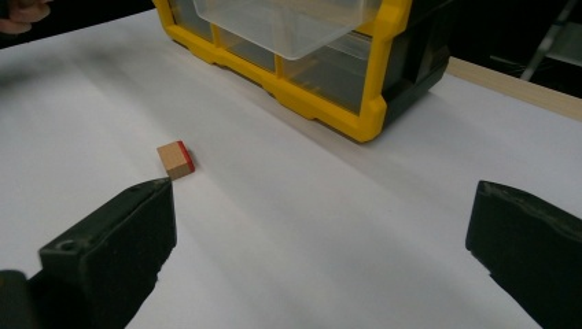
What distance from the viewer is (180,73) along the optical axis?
412 millimetres

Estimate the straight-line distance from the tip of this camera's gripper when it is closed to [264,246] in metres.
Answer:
0.136

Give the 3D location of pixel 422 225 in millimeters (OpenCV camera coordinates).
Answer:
(107, 50, 242)

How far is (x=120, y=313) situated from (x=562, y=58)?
192.3 centimetres

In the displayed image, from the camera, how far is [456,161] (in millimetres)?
289

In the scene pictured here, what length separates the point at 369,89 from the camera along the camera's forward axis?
254 millimetres

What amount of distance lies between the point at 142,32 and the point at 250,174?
1.282 ft

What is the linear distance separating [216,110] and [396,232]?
238mm

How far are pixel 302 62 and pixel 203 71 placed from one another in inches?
6.64

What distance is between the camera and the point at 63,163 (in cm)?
29.7

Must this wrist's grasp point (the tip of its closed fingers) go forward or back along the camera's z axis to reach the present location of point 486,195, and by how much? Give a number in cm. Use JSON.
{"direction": "back", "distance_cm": 3.2}

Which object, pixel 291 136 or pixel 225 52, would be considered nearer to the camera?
pixel 291 136

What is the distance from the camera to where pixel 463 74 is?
1.432 ft

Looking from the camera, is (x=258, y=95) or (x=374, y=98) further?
(x=258, y=95)

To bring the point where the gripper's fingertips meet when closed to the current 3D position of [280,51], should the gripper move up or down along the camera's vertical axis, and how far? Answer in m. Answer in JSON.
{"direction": "up", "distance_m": 0.077}

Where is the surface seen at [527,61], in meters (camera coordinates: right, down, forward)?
(1.205, -0.526, 1.504)

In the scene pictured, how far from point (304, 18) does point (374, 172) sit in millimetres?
158

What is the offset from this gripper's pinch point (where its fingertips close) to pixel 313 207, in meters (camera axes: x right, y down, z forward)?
(0.011, 0.031, 0.143)

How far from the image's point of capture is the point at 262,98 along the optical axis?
368 mm

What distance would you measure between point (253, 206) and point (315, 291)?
0.088 m

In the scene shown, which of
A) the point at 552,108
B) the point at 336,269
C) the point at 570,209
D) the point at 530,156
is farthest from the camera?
the point at 552,108

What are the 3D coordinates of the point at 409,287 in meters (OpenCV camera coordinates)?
(0.084, 0.086, 0.208)

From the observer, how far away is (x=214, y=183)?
277 millimetres

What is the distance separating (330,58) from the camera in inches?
11.12

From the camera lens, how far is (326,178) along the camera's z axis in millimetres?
278

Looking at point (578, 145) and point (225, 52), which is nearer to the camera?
point (578, 145)

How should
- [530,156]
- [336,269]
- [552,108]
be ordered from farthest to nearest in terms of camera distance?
1. [552,108]
2. [530,156]
3. [336,269]
